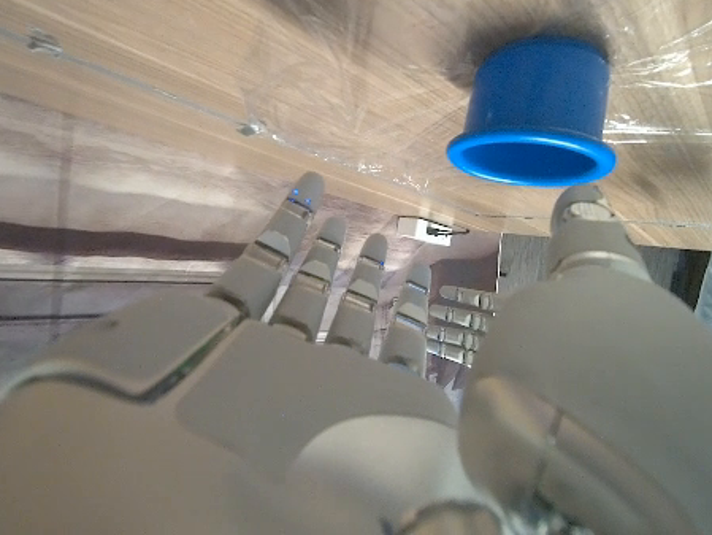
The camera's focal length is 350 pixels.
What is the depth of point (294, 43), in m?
0.206
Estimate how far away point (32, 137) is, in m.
0.471
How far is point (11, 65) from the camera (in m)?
0.340
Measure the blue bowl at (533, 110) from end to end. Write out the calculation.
True size: about 7.4 cm
Edges: (532, 37), (532, 186)
Size in pixels = 186 - 37 = 149 px
